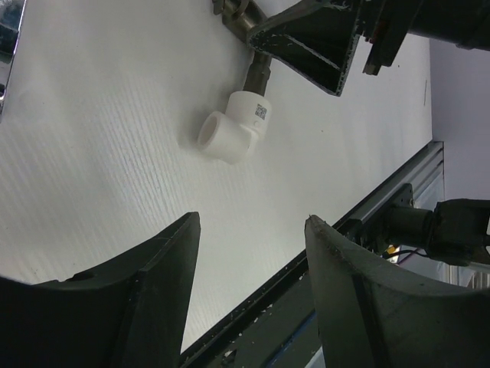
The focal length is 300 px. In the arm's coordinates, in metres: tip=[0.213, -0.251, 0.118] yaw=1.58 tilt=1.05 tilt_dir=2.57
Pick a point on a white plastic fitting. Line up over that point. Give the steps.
White plastic fitting: pixel (230, 134)
Going straight down, the gripper lands at: (156, 204)
Error right in the image ≈ 0.043 m
Error up in the image ≈ 0.052 m
Image right, in the arm's axes = (cos(yaw), sin(yaw)) = (cos(1.58), sin(1.58)) = (-0.009, 1.000)
Image up, in the arm's axes = (-sin(yaw), cos(yaw)) = (-1.000, -0.009)
Move = error right × image right + error up × image up = 0.043 × (-0.009, 1.000) + 0.052 × (-1.000, -0.009) = (-0.052, 0.043) m
New position = tip + move = (0.213, -0.251) + (-0.052, 0.043) = (0.161, -0.208) m
Distance to move = √((-0.052)² + 0.043²) = 0.067 m
Lined up before moving (within 0.02 m)? 0.067 ≥ 0.02, so no
